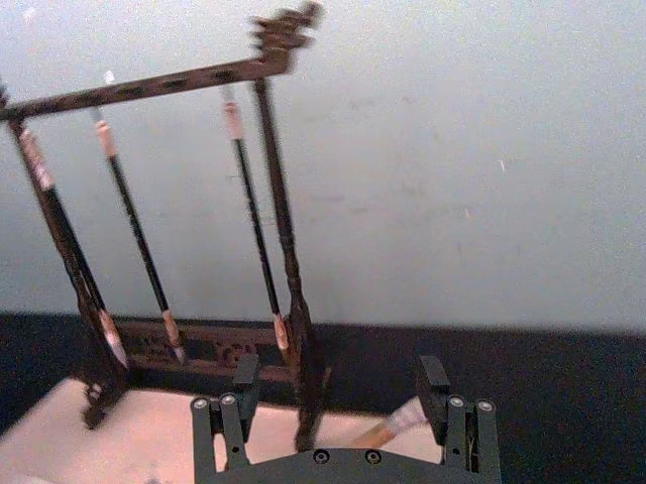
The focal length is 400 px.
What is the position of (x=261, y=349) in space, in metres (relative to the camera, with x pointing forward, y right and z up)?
(0.420, -0.062, -0.113)

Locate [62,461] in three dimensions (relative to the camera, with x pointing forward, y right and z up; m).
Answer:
(0.413, -0.271, -0.230)

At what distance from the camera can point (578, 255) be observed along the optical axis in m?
0.436

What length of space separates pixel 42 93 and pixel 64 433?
0.426 meters

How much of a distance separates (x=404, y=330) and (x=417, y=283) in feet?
0.215

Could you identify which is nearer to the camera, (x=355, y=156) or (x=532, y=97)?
(x=532, y=97)

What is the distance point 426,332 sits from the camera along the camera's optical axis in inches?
19.98

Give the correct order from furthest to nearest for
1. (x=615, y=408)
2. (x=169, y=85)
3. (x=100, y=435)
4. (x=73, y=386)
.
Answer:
(x=73, y=386), (x=100, y=435), (x=615, y=408), (x=169, y=85)

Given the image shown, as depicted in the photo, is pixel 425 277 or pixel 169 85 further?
pixel 425 277

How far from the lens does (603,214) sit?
41.1cm

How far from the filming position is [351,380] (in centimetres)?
45.4

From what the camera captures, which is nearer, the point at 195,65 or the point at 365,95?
the point at 365,95

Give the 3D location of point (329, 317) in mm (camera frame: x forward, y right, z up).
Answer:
(562, 13, -106)

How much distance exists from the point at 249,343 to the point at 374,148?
0.247 m

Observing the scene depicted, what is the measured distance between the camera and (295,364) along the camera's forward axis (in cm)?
36.6

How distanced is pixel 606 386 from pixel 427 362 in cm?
34.2

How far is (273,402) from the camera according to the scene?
43.8cm

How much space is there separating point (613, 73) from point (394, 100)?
0.642 feet

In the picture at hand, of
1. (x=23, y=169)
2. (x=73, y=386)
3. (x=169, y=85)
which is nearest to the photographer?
(x=169, y=85)

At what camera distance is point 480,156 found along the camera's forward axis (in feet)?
1.365

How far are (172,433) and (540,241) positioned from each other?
45.4cm

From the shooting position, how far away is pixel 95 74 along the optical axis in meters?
0.486

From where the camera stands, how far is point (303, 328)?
1.181 feet
